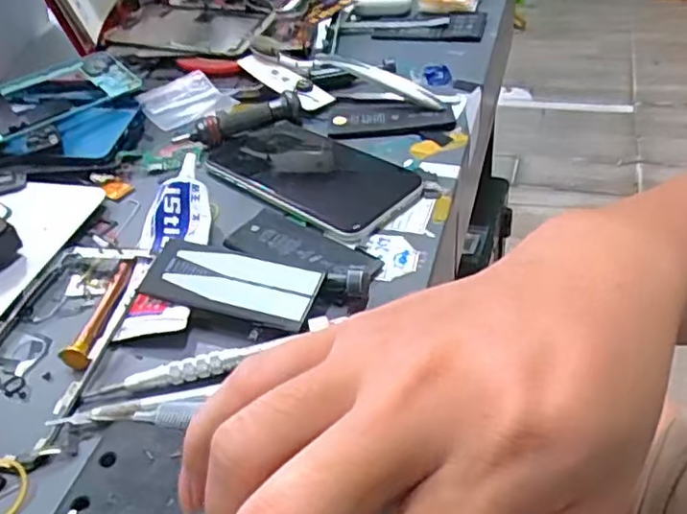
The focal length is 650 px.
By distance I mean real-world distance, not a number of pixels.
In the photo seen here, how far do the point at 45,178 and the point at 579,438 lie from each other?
0.42 m

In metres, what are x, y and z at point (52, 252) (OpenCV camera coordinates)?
(-0.177, -0.003, 0.394)

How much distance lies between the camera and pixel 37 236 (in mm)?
403

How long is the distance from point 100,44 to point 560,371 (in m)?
0.58

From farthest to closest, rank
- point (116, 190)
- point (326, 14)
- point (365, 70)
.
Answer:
point (326, 14)
point (365, 70)
point (116, 190)

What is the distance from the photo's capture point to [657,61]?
216.7cm

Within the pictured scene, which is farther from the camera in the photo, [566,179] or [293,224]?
[566,179]

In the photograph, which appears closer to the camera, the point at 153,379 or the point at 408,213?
the point at 153,379

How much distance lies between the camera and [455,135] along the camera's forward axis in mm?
474

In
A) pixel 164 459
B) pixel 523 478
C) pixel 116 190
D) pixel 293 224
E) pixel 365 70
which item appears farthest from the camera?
pixel 365 70

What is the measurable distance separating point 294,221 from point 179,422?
0.533 feet

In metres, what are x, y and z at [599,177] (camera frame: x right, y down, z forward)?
(0.673, -0.208, 1.704)

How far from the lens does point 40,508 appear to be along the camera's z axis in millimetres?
266

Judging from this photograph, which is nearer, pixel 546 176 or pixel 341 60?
pixel 341 60

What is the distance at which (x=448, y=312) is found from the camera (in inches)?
7.28

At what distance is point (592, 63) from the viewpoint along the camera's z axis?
2.30m

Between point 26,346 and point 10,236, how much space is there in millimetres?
78

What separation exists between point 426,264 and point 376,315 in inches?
6.98

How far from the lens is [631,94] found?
209.9 centimetres

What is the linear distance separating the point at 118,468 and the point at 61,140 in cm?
30.9

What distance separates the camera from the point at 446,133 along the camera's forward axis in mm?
475

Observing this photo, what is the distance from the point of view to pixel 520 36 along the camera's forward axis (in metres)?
2.54

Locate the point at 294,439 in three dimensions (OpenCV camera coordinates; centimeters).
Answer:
(-1.2, 4.5, 15.9)
